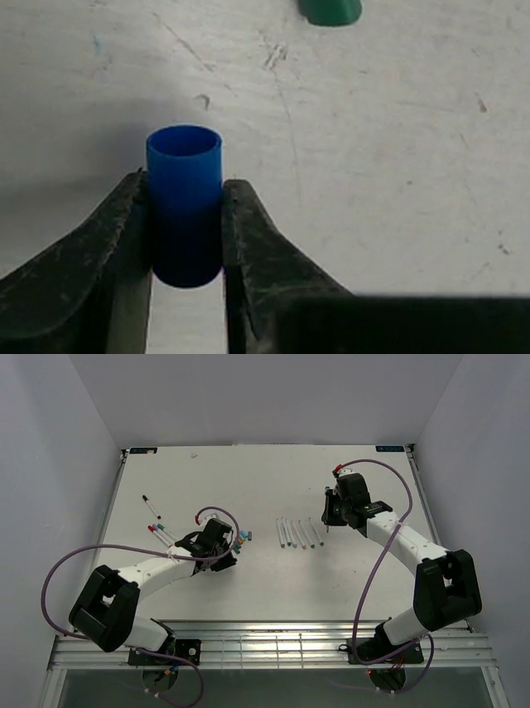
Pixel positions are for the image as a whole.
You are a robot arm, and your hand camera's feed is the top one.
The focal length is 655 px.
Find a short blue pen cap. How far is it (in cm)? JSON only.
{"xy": [185, 171], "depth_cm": 12.4}
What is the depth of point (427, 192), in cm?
18.8
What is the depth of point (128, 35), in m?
0.140
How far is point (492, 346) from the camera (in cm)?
3.3
